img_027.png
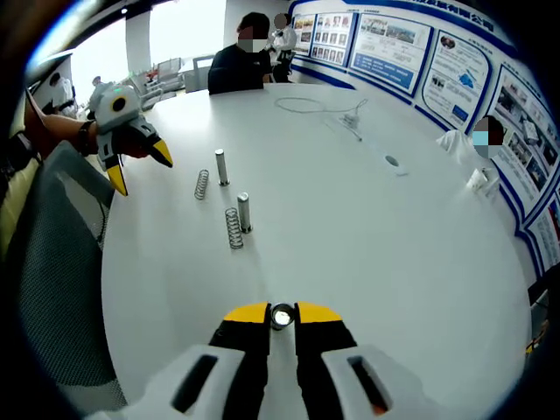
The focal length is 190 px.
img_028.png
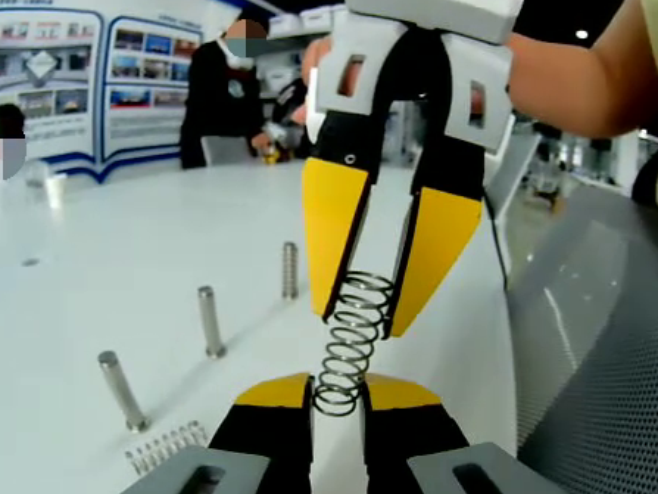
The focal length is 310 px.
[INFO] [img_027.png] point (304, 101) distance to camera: 55.8 cm
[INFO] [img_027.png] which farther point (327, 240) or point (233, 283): point (327, 240)
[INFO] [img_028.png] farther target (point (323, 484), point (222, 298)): point (222, 298)
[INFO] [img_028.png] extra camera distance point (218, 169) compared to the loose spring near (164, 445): 111.3 cm
